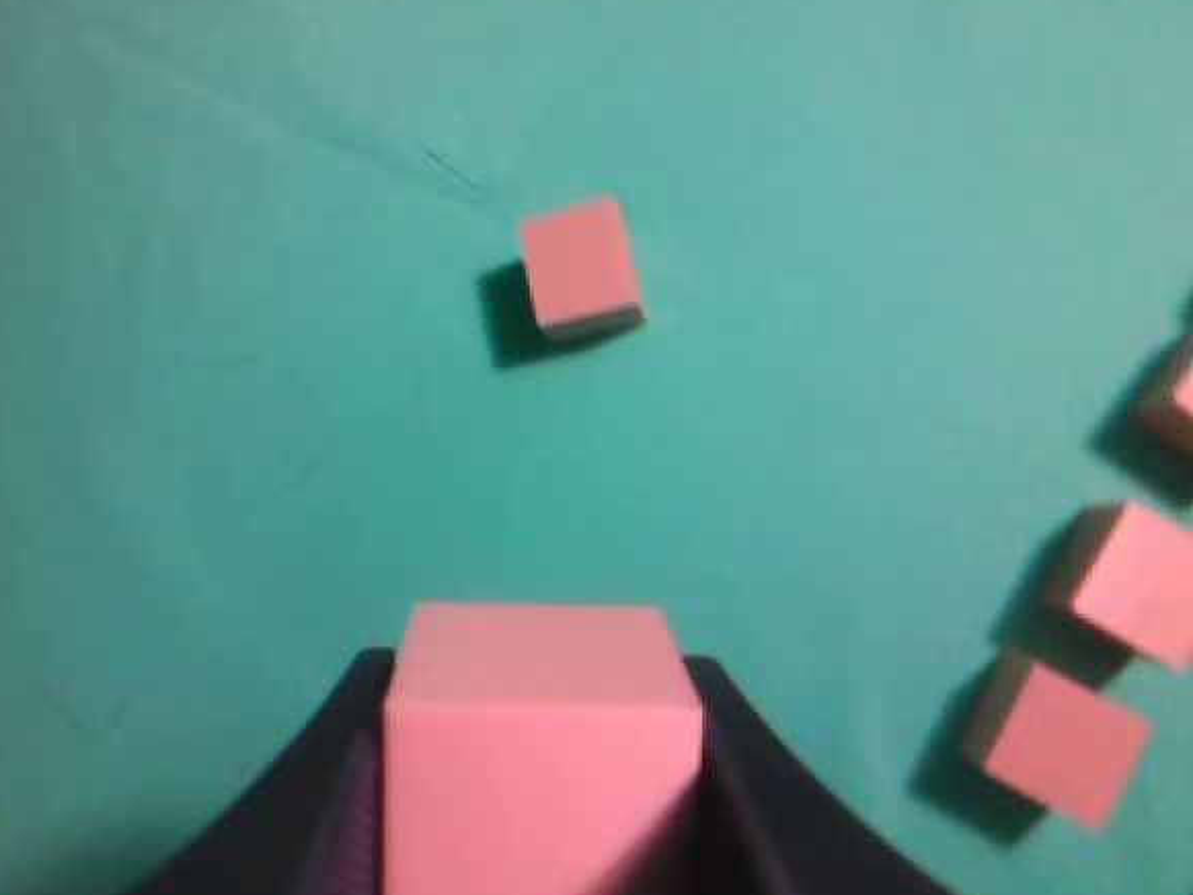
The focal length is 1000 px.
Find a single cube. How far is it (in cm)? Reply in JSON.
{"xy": [580, 267], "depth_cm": 28.7}
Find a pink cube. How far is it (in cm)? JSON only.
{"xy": [532, 764], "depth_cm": 9.7}
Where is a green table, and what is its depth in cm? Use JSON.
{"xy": [146, 384], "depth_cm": 33.6}
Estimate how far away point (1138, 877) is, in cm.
28.1
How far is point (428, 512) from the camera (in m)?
0.317
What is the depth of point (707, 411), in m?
0.309
